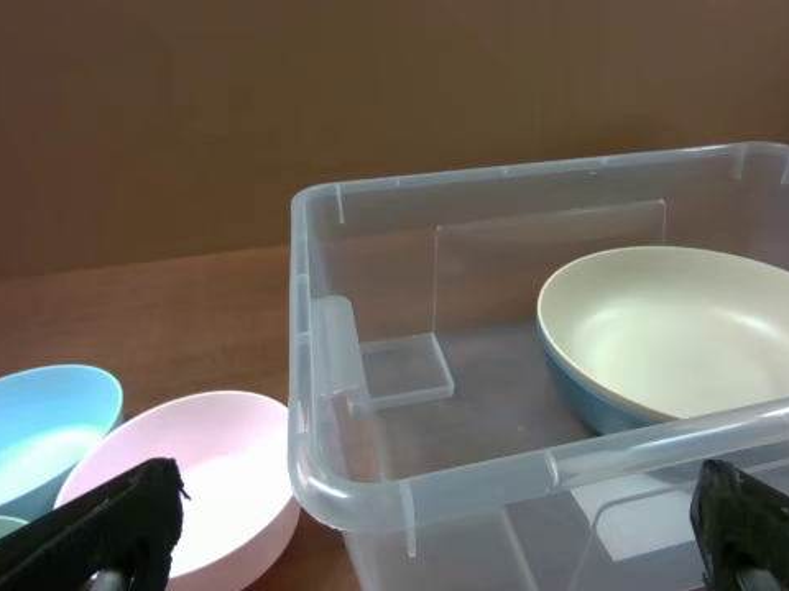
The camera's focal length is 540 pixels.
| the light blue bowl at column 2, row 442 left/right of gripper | Left. |
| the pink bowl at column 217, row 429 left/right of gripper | Left. |
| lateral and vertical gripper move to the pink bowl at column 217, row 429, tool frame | 13 cm to the left and 13 cm down. |
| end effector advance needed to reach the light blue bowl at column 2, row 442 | 19 cm. |
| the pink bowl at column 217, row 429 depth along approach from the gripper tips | 17 cm. |
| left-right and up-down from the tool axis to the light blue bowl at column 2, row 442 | 28 cm to the left and 16 cm down. |
